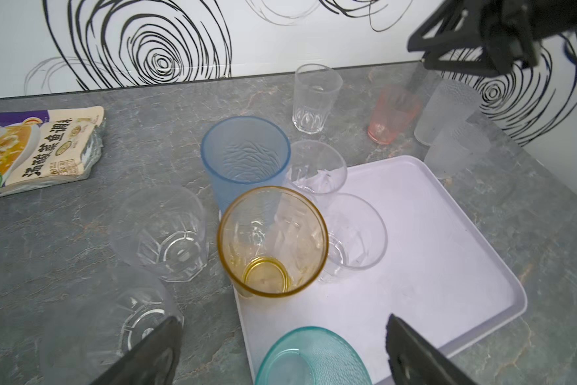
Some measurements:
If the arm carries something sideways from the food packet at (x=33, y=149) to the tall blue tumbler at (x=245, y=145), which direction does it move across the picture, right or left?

right

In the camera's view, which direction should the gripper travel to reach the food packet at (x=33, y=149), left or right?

left

